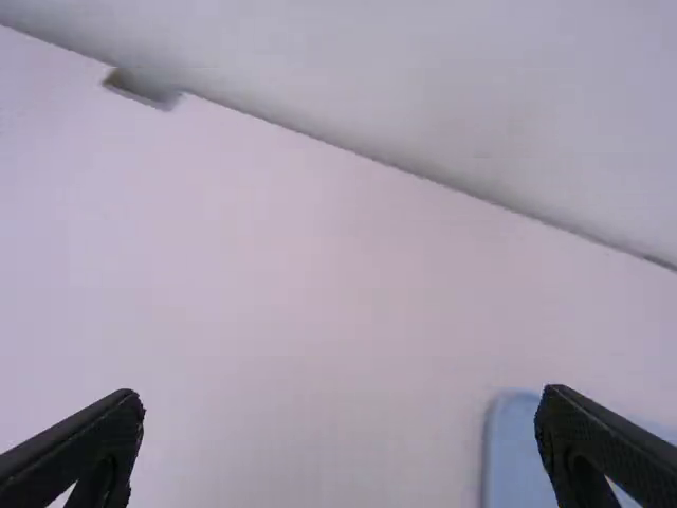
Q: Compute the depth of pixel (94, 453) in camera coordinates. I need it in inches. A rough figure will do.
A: 3
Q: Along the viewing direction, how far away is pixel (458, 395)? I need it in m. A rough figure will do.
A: 0.32
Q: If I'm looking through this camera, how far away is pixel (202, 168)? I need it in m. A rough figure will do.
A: 0.36
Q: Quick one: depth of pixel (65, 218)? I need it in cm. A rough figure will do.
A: 31
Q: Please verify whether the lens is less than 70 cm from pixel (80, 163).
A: yes
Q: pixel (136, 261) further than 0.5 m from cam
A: no
